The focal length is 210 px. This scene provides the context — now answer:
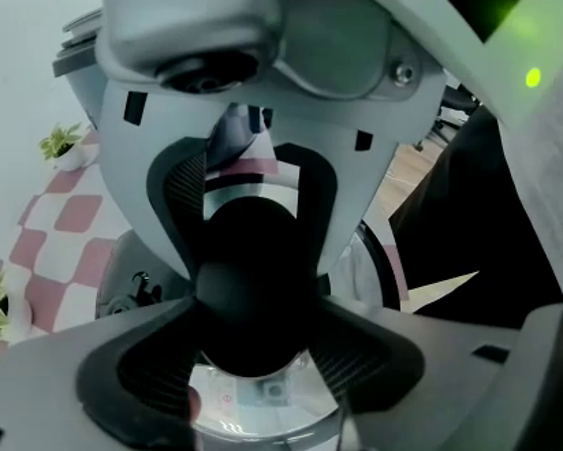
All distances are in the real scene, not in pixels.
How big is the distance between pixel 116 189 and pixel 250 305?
0.083 metres

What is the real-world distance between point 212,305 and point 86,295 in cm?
21.7

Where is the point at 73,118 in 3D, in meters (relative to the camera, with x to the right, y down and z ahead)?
(-0.572, -0.285, 0.347)

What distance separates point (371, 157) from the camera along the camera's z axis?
0.086 m

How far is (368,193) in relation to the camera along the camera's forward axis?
0.331 feet

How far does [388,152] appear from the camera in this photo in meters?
0.084

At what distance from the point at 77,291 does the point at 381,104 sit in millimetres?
313

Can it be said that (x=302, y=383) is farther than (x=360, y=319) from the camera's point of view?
Yes

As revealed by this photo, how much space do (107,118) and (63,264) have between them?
0.261 m

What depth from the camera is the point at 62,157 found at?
219 millimetres

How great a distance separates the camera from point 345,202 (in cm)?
10.4

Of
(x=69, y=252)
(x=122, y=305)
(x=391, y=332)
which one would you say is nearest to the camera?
(x=391, y=332)

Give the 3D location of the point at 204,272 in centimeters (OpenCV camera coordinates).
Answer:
(-3.1, 2.0, 8.1)

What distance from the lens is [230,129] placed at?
225 mm

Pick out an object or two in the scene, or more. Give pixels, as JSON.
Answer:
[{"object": "shiny silver metal lid", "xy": [256, 412]}]

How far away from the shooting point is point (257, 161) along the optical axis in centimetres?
28.1

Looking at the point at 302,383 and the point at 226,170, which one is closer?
the point at 302,383

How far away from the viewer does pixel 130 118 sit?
6.1 centimetres
